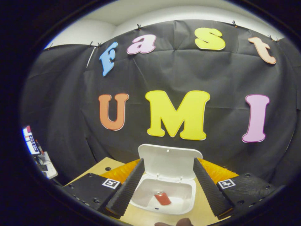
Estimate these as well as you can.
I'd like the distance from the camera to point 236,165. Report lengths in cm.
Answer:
Estimated at 37.8 centimeters.
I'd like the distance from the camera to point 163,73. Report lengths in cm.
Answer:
Estimated at 53.0 centimeters.
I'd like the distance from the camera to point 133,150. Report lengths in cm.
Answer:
Estimated at 66.3 centimeters.
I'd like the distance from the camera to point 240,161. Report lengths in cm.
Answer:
Estimated at 36.1 centimeters.
